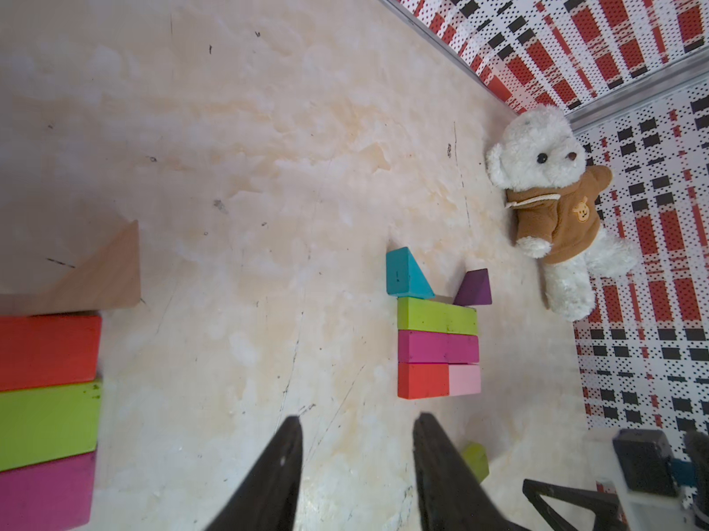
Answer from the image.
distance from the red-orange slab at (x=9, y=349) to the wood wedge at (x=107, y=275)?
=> 4.5 cm
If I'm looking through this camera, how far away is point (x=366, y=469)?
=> 25.1 cm
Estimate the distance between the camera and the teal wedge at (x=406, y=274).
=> 27.6 cm
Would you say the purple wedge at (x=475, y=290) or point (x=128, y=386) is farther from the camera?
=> The purple wedge at (x=475, y=290)
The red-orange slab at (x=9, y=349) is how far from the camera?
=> 13.1 cm
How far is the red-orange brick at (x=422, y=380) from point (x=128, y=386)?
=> 22.6 cm
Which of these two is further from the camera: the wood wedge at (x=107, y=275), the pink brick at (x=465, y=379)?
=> The pink brick
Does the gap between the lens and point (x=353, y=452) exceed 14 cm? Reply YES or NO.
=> YES
